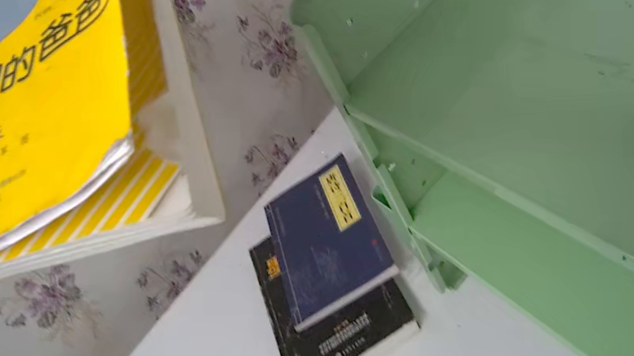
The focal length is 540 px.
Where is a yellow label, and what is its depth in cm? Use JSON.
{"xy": [336, 191], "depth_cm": 70.3}
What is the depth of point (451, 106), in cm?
34.6
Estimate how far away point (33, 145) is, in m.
0.172
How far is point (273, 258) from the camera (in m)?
0.692
